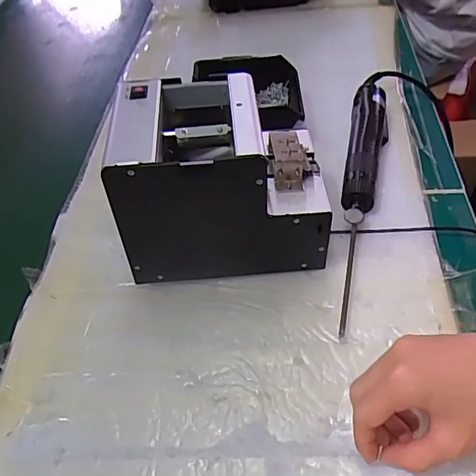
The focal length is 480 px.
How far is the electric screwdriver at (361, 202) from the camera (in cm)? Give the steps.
Opposite edges: (374, 85), (341, 338)
True size parallel to the image plane ~ 27.0 cm
Apparent size = sqrt((374 - 341)**2 + (338 - 85)**2) = 255 px
Distance = focal length * true size / apparent size = 480 * 27.0 / 255 = 50.8 cm
